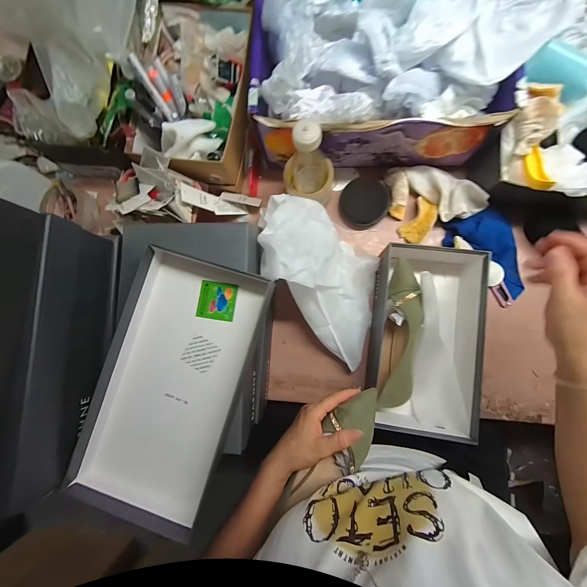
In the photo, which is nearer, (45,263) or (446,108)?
(45,263)

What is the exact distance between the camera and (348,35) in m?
0.483

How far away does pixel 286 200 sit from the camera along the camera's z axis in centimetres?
41.1

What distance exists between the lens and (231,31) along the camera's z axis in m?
0.484

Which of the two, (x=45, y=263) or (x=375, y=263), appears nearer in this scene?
(x=45, y=263)

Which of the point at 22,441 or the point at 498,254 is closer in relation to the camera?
the point at 22,441

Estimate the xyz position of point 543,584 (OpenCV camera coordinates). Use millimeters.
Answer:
(167, 194, 178)

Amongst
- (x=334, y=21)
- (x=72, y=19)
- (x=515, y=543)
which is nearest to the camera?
(x=515, y=543)

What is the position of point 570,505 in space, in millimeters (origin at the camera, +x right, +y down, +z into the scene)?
(312, 239, 301)

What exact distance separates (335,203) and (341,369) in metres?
0.334

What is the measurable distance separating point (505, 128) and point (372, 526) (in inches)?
22.76

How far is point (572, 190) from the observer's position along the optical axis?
39.8 centimetres

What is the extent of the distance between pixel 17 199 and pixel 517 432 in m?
1.275

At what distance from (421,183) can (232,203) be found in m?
0.370

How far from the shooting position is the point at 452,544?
213 mm

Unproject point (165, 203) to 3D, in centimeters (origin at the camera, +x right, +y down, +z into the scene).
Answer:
(-23.9, -16.9, 50.1)

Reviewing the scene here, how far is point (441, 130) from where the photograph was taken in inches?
16.67

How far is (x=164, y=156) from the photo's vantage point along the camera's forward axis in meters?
0.464

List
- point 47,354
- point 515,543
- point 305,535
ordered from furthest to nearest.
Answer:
point 47,354 > point 305,535 > point 515,543

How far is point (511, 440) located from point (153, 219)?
1036 mm

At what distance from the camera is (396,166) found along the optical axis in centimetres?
51.8

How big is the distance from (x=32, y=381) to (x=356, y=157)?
1.842 feet

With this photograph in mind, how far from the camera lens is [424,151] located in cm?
47.3
